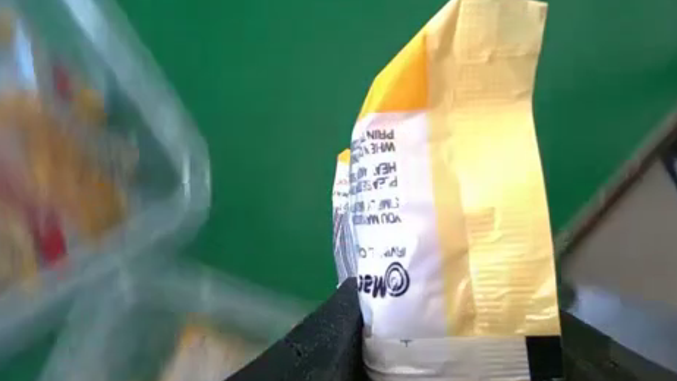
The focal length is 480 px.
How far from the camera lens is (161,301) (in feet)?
1.294

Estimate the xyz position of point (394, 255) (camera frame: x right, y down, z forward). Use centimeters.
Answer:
(1.0, 1.1, 8.0)

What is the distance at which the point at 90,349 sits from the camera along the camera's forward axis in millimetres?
381

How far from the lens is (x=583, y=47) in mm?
495

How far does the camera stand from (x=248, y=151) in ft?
1.352

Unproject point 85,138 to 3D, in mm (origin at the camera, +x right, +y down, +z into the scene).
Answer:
(-191, -39, 385)

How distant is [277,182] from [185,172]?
7.4 centimetres

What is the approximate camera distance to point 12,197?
1.222 ft

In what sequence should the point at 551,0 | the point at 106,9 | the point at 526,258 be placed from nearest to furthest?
1. the point at 526,258
2. the point at 106,9
3. the point at 551,0

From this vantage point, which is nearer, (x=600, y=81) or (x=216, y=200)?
(x=216, y=200)

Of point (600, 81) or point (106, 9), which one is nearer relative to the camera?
point (106, 9)

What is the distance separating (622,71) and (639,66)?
27mm

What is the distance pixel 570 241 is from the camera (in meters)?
0.483

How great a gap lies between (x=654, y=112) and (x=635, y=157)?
62mm

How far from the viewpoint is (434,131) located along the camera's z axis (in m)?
0.081

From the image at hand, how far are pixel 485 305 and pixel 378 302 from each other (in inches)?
0.71

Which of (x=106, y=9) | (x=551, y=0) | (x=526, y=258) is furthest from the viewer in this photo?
(x=551, y=0)

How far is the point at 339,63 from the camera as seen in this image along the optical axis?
43.1 cm

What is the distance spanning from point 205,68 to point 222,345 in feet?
0.751

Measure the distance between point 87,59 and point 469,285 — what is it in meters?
0.397

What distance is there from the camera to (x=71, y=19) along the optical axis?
38.9 centimetres

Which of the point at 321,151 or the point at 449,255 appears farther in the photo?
the point at 321,151

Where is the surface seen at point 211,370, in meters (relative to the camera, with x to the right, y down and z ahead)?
(-0.104, 0.149, 0.399)
